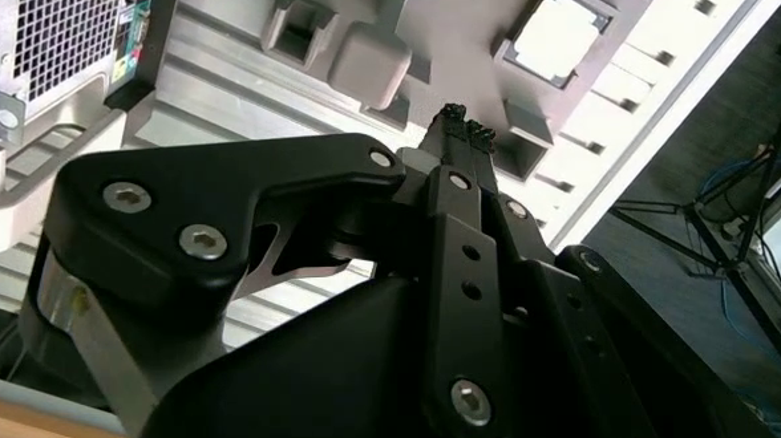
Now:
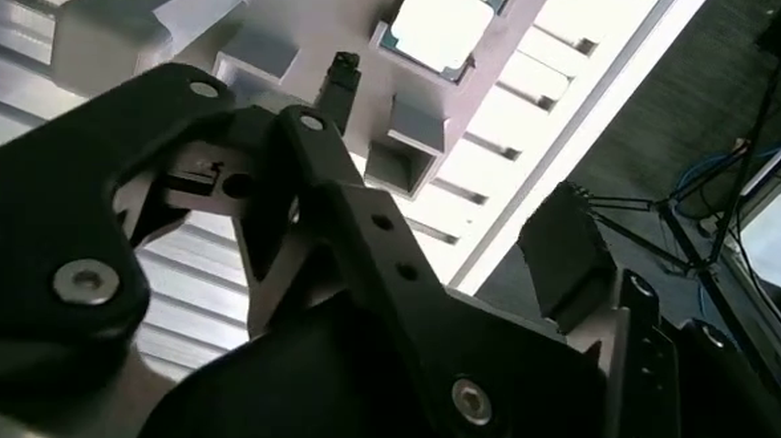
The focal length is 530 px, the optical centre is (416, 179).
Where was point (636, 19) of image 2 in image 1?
[709, 36]
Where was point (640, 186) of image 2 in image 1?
[668, 191]
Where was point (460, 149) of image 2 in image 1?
[554, 144]
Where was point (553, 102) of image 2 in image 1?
[635, 105]
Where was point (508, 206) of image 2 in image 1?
[590, 194]
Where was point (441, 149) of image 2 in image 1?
[551, 142]
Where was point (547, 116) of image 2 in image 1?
[630, 116]
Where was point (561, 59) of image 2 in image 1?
[645, 69]
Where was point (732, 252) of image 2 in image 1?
[756, 254]
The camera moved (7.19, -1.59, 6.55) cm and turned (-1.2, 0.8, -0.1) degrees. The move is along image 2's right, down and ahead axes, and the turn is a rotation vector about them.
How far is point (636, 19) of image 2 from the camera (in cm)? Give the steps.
In image 1: (709, 36)
Lens distortion: small
With the camera's turn undone = (709, 36) rotated by (1.2, -0.8, 0.1) degrees = (701, 26)
Disparity in x = 701 - 636 = 65 px
Pixels from centre = 701 - 416 = 285 px
Depth = (focal length * move right - pixels from centre * move ahead) / disparity = (530 * 7.19 - 285 * 6.55) / 65 = (3810.7 - 1866.75) / 65 = 1943.95 / 65 = 29.9 cm
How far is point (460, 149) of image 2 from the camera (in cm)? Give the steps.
In image 1: (554, 144)
Lens distortion: small
With the camera's turn undone = (554, 144) rotated by (1.2, -0.8, 0.1) degrees = (546, 133)
Disparity in x = 546 - 460 = 86 px
Pixels from centre = 546 - 416 = 130 px
Depth = (focal length * move right - pixels from centre * move ahead) / disparity = (530 * 7.19 - 130 * 6.55) / 86 = (3810.7 - 851.5) / 86 = 2959.2 / 86 = 34.4 cm
